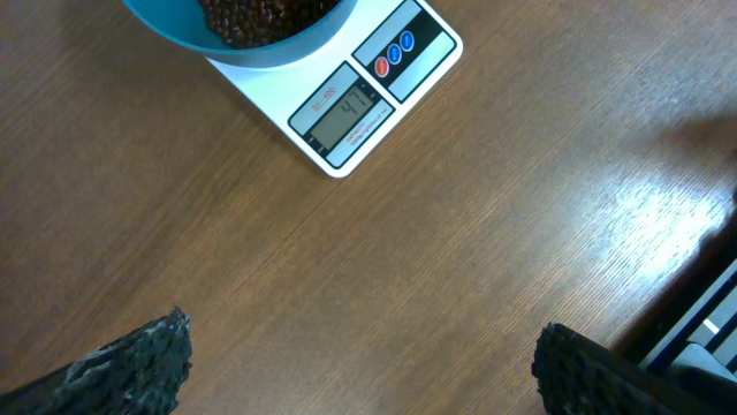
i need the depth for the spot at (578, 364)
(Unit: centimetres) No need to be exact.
8 centimetres.
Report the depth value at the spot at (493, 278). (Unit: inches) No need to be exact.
12 inches.
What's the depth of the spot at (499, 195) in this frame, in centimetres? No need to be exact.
31 centimetres.
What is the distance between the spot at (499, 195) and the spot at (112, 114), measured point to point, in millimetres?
336 millimetres.
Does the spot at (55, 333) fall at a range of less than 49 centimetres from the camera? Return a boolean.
True
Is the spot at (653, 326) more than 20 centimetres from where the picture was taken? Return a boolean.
True
